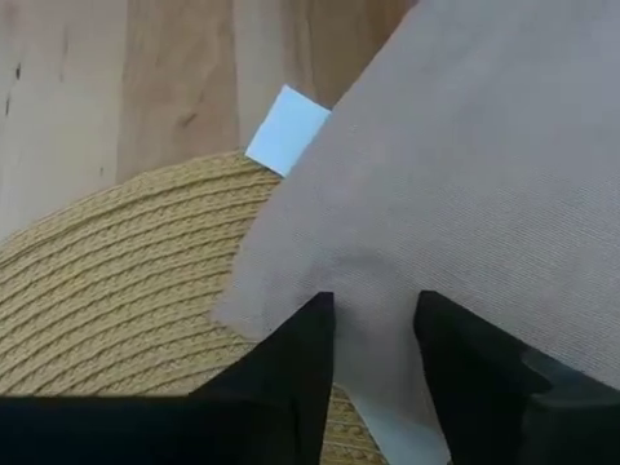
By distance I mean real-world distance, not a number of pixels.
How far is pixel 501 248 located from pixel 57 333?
118mm

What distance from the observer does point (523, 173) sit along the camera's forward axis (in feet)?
0.34

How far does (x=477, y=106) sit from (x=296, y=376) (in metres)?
0.09

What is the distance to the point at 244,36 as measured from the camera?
0.13m

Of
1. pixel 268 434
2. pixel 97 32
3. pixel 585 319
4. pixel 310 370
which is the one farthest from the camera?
pixel 97 32

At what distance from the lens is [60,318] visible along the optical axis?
116 millimetres

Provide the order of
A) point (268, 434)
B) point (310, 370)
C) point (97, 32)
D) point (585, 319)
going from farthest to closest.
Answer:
point (97, 32)
point (585, 319)
point (310, 370)
point (268, 434)

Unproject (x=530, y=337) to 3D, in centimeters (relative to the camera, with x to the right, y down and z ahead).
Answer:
(5.5, 2.6, 10.0)

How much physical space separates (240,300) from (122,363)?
0.04 meters

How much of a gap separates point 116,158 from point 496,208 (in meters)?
0.11

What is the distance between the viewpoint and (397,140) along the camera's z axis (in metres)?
0.11

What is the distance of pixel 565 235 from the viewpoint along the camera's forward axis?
101mm

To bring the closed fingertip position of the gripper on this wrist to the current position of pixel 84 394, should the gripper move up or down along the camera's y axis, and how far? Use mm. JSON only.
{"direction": "down", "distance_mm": 22}

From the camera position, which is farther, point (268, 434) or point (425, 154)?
point (425, 154)

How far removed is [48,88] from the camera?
13.7cm

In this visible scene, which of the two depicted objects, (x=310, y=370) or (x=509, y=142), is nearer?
(x=310, y=370)

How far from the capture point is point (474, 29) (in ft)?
0.37

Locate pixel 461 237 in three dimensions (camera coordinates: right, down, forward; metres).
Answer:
(0.039, 0.001, 0.104)

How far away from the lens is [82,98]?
5.25 inches

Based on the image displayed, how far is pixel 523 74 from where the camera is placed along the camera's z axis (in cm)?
11.1

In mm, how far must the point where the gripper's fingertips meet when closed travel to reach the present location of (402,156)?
40

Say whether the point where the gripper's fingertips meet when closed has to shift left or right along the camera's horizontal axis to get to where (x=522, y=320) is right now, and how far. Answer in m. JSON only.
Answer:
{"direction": "right", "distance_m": 0.036}

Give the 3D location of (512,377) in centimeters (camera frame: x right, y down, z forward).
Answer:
(3.0, 2.2, 6.0)

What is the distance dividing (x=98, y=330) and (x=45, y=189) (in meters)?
0.05

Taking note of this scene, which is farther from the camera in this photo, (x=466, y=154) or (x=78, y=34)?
(x=78, y=34)

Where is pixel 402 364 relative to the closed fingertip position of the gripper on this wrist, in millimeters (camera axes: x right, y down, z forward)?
(6, 14, -6)

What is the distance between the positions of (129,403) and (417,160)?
0.301 ft
